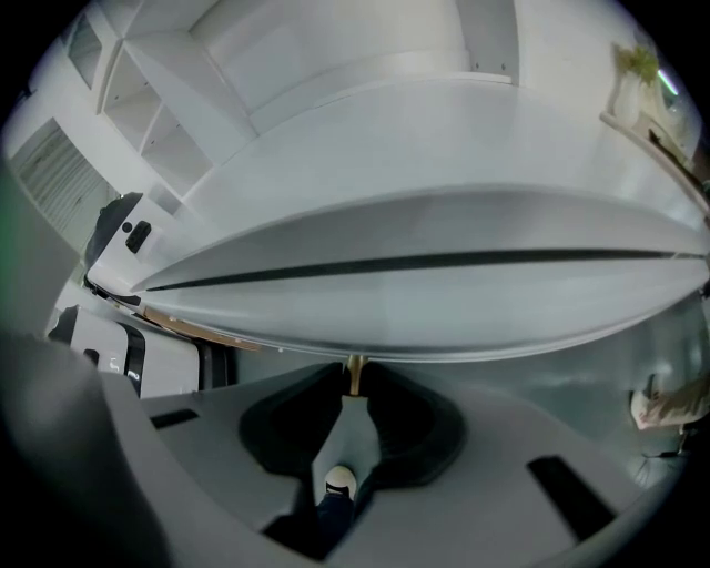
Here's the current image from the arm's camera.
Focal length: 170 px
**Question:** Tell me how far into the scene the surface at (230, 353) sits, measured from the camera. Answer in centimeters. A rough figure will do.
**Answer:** 95cm.

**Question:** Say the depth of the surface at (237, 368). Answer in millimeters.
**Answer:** Close to 893mm.

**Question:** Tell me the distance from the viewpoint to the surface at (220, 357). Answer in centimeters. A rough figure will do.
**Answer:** About 87cm.

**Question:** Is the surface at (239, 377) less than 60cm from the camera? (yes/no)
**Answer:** No.

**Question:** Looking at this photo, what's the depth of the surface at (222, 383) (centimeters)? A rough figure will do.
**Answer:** 79cm.

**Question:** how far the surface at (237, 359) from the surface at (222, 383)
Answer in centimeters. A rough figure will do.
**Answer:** Close to 18cm.

